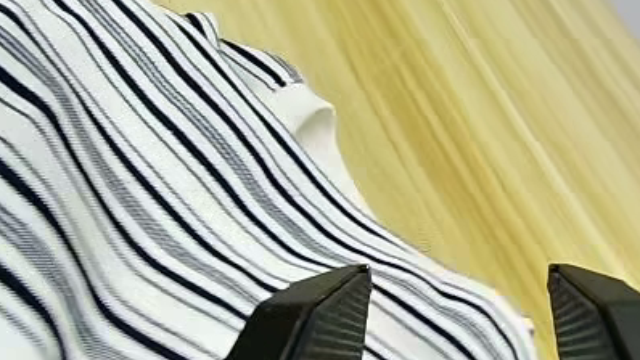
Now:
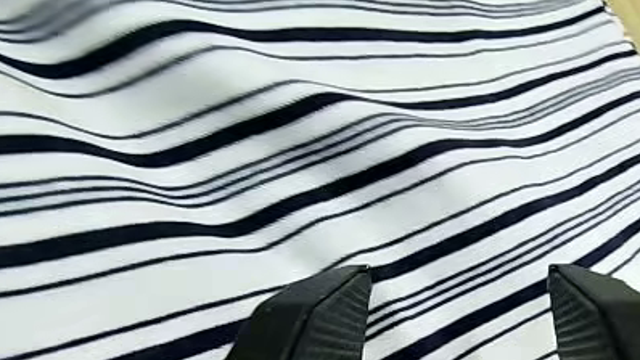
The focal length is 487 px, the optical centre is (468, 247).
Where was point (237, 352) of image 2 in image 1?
on the gripper
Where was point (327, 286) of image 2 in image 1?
on the gripper
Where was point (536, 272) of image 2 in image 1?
out of view
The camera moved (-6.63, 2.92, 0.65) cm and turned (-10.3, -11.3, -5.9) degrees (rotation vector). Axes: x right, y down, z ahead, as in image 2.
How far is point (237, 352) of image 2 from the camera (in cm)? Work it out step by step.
In image 1: it moves with the camera, so can't triangulate
Estimated depth ≈ 6.5 cm
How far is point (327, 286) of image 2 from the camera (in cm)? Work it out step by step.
In image 1: it moves with the camera, so can't triangulate
Estimated depth ≈ 8.4 cm
